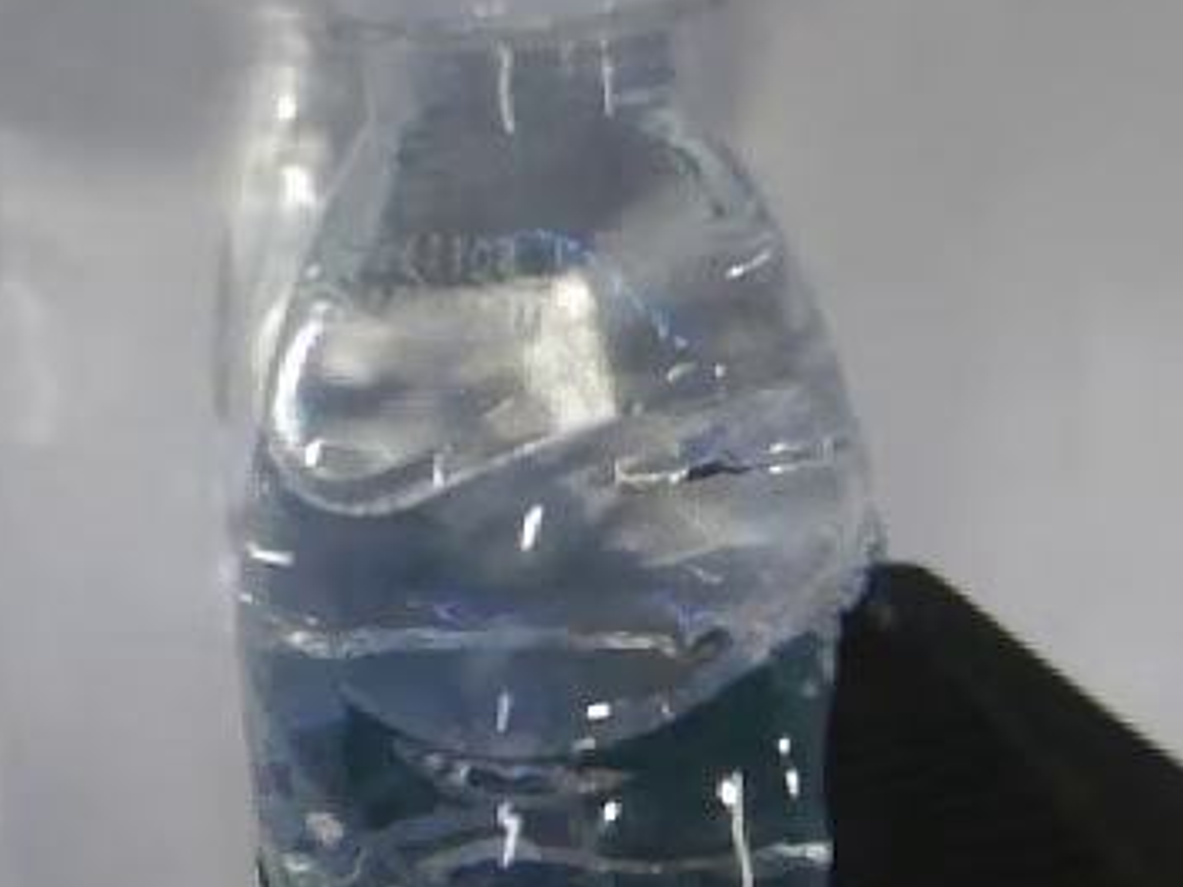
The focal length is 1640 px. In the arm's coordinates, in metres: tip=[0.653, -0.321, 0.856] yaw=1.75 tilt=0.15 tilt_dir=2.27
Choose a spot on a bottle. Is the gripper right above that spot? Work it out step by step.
Bottle: at (542, 441)
Spot straight below the gripper: (371, 519)
Offset right in the image ~ 0.013 m
Offset up in the image ~ 0.007 m
Image right, in the arm's axes = (cos(yaw), sin(yaw)) = (cos(1.75), sin(1.75)) = (-0.178, 0.984)
Image up, in the arm's axes = (-sin(yaw), cos(yaw)) = (-0.984, -0.178)
Move = offset right * image right + offset up * image up = 0.013 * (-0.178, 0.984) + 0.007 * (-0.984, -0.178) = (-0.009, 0.012) m
Goal = tip + move = (0.653, -0.321) + (-0.009, 0.012) = (0.644, -0.309) m
Distance to move = sqrt((-0.009)**2 + 0.012**2) = 0.015 m
Lined up (within 0.02 m)? 0.015 < 0.02, so yes
